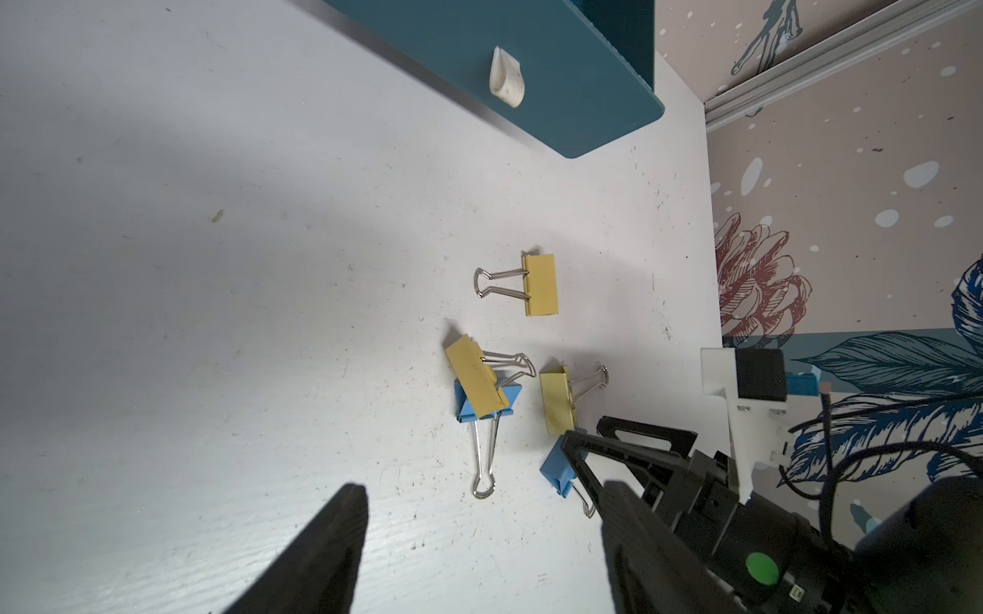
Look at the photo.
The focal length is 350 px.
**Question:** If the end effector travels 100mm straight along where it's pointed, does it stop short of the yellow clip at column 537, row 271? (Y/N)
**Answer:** Y.

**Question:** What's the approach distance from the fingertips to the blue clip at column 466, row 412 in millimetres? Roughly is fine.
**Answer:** 124mm.

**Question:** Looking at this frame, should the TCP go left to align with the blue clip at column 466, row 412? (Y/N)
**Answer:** Y.

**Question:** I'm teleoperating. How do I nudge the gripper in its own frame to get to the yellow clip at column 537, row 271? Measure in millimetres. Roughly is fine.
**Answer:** Right by 47mm, down by 30mm, forward by 222mm.

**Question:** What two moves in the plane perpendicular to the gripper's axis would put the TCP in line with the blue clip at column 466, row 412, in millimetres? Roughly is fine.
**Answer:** Left by 14mm, down by 91mm.

